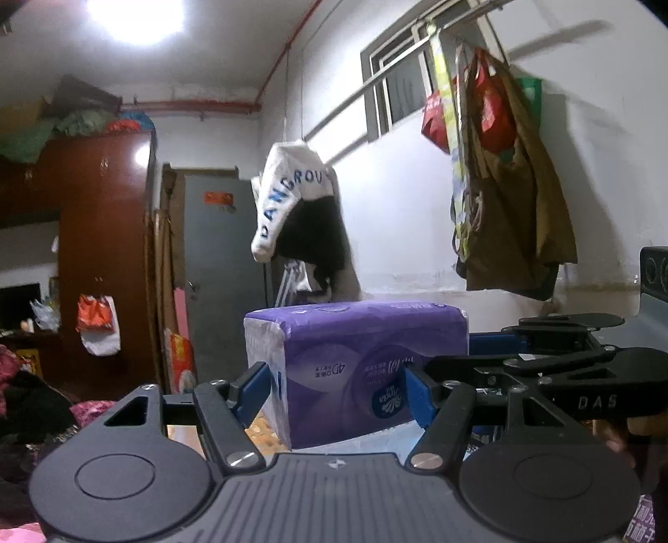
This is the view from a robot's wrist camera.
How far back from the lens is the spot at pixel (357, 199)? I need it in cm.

144.9 centimetres

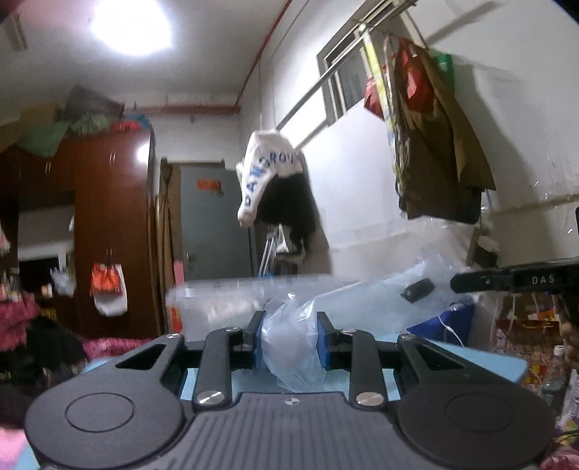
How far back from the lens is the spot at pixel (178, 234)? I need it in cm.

268.4 centimetres

